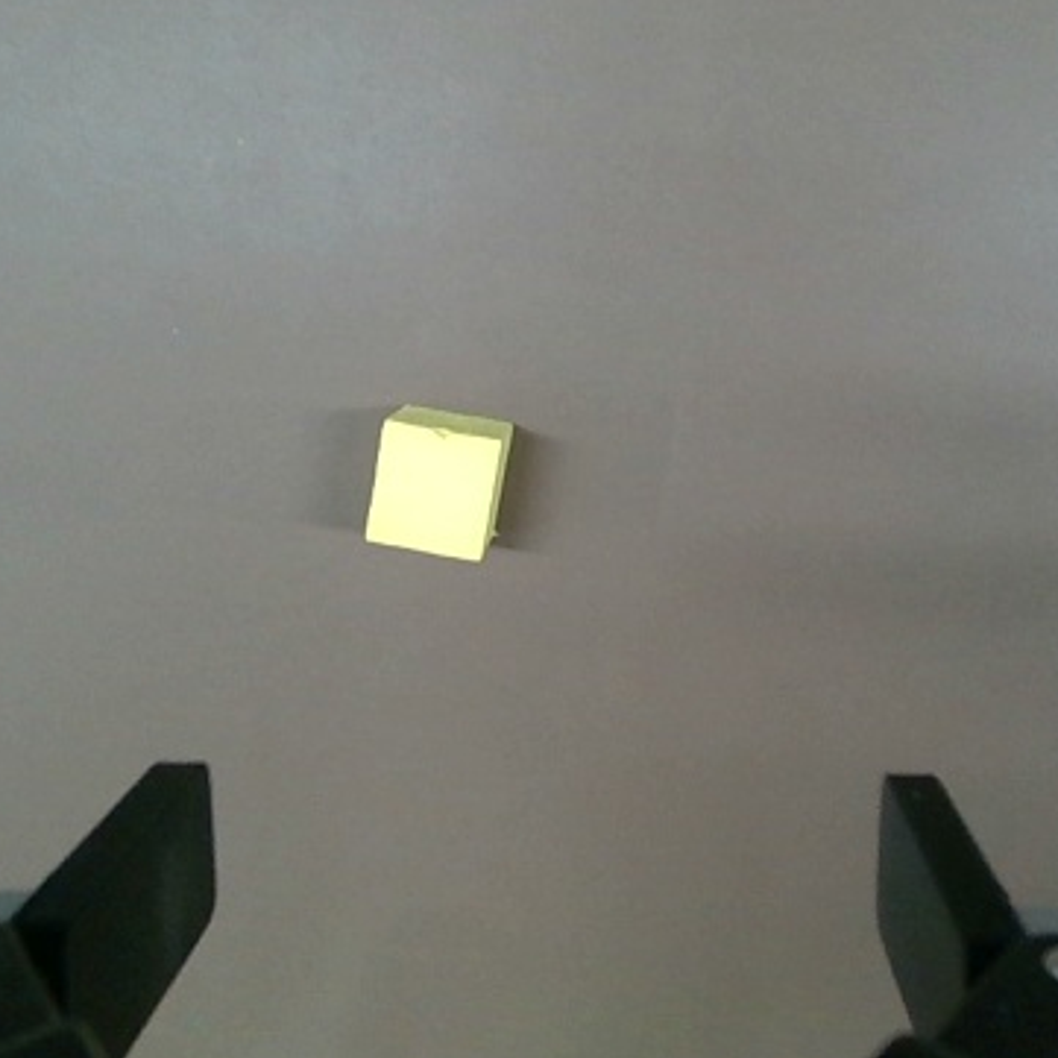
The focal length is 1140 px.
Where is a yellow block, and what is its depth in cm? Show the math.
Position in the image: (444, 458)
Edge pixels: (425, 552), (450, 414)
Span in pixels = √((450 − 425)² + (552 − 414)²) = 140 px
Actual span ≈ 7.1 cm
Distance from the camera = focal length × actual span / span in pixels = 1140 × 7.1 / 140 = 57.8 cm
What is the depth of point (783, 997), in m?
0.666
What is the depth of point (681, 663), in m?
0.637
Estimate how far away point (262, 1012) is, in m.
0.666
